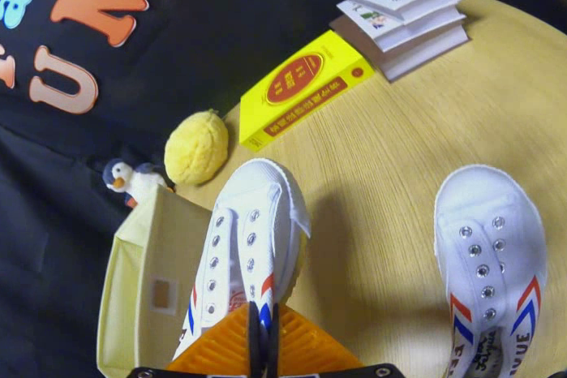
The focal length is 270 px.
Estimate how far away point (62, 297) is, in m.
0.762
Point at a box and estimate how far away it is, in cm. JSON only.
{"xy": [324, 70], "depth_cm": 37.3}
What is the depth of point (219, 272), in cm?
15.7
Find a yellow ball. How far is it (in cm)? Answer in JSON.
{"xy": [198, 140], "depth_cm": 50.3}
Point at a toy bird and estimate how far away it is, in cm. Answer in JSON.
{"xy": [136, 181], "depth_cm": 69.7}
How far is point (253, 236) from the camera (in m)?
0.159
